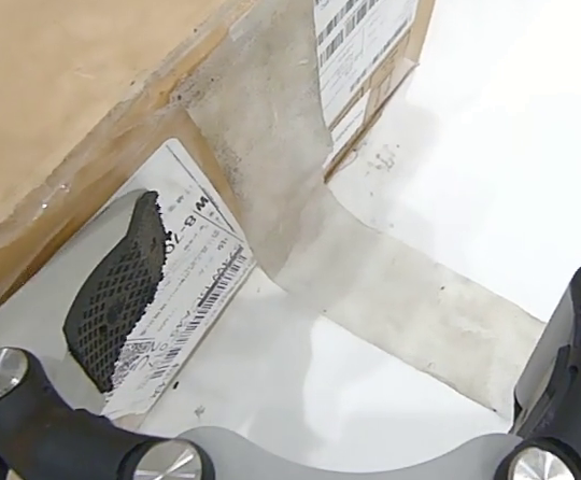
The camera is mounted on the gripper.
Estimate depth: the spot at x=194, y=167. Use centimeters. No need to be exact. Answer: It's 14 cm away.
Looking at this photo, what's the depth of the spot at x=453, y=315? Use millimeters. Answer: About 244 mm.
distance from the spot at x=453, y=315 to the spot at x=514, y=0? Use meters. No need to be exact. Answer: Around 0.19 m, point to point.
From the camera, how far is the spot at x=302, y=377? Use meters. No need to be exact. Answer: Estimated at 0.24 m.
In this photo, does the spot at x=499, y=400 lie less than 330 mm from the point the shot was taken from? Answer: yes
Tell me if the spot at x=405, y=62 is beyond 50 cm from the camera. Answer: no
